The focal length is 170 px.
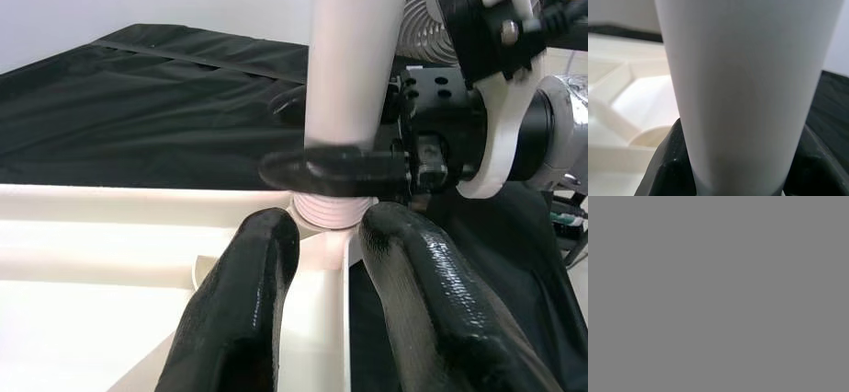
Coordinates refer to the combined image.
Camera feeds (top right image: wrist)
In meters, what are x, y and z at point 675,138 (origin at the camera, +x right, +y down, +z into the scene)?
(-0.016, 0.017, 0.063)

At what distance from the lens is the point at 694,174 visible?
2.37 inches

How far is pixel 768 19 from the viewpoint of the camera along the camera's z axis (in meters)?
0.041

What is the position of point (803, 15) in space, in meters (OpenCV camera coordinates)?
(0.021, -0.020, 0.041)

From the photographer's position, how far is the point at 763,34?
0.042m

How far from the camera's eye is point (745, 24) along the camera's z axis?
0.041 meters

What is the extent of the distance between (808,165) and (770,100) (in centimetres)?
2.8

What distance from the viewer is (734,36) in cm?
4.3

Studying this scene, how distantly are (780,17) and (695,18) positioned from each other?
0.022m

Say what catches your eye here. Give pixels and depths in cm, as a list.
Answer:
- leg (751,81): 4.7 cm

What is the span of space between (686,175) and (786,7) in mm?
60

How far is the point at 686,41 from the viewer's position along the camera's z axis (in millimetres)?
47

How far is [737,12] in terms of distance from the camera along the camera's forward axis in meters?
0.040

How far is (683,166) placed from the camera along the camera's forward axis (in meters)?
0.057
